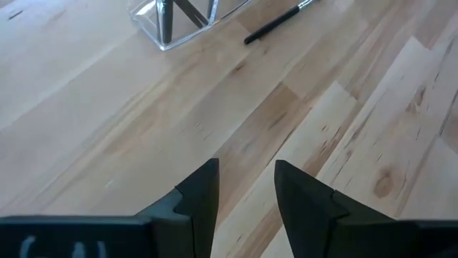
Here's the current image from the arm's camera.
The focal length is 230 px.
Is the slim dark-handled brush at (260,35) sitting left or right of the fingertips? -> right
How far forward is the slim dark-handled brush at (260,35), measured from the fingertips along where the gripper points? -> 0.174 m
